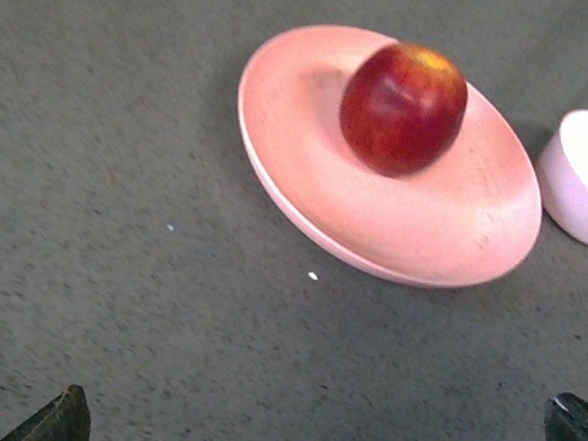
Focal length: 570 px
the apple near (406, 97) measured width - 82 millimetres
